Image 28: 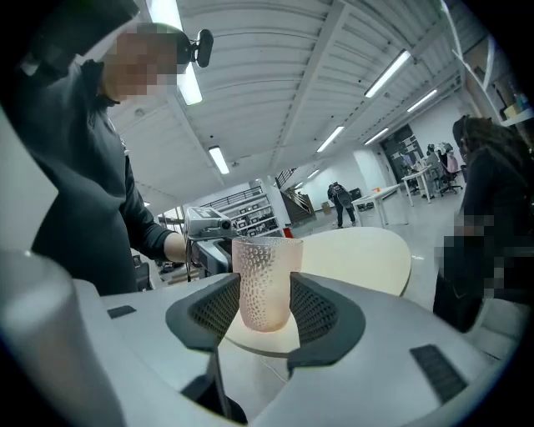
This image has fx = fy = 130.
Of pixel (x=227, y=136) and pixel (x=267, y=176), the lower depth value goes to pixel (x=227, y=136).
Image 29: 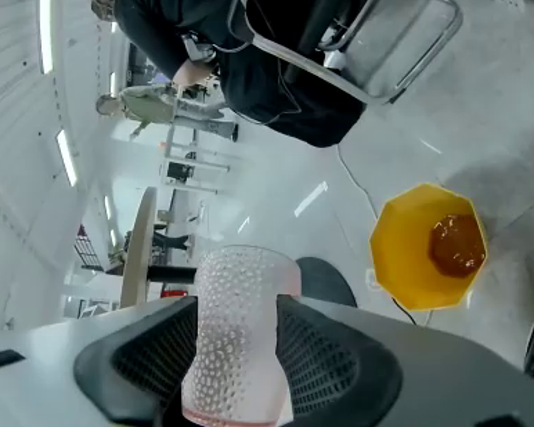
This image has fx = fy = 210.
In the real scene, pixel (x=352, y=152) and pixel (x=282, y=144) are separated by 2 ft, point to point.
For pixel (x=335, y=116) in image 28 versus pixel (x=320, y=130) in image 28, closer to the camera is pixel (x=335, y=116) in image 28.
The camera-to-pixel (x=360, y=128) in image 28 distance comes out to 11 ft.
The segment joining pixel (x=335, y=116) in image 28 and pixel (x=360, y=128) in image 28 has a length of 5 ft.
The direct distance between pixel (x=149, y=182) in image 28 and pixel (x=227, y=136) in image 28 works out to 8 ft.
